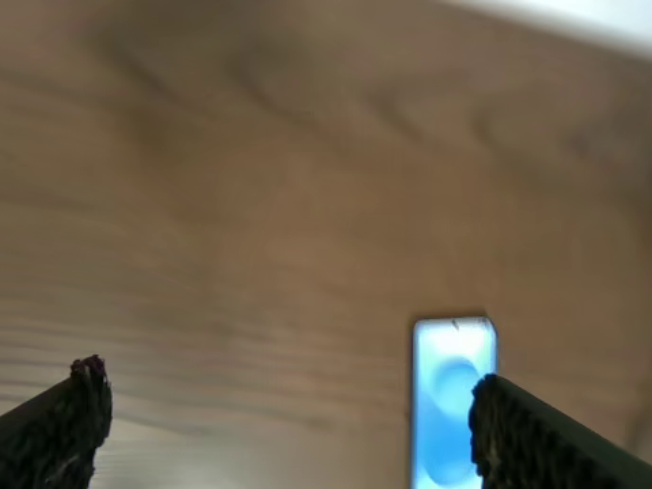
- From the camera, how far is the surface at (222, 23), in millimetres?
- It's roughly 288 millimetres from the lens.
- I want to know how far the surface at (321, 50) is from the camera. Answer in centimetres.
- It's 31.5 centimetres away.
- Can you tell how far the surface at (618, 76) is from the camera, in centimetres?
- Roughly 43.2 centimetres from the viewpoint.
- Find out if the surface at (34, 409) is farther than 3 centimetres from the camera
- yes
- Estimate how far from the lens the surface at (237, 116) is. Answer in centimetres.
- 29.2 centimetres, roughly.
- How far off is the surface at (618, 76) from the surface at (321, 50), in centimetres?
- My estimate is 30.1 centimetres.
